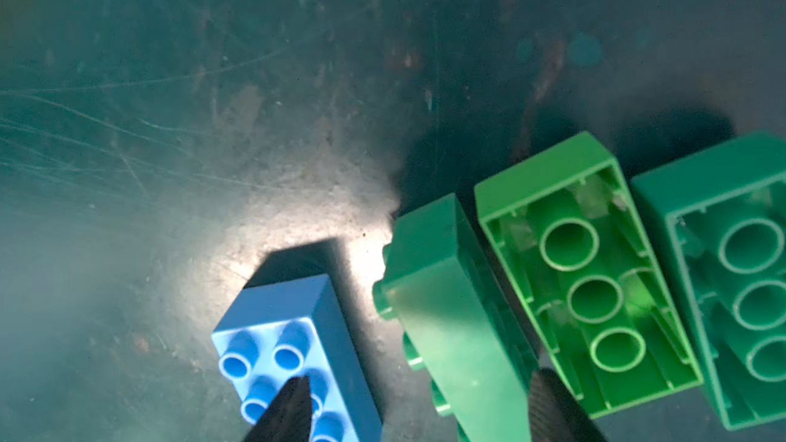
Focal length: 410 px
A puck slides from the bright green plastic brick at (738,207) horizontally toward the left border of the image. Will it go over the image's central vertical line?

Yes

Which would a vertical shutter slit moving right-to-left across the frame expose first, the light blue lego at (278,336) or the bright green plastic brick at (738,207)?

The bright green plastic brick

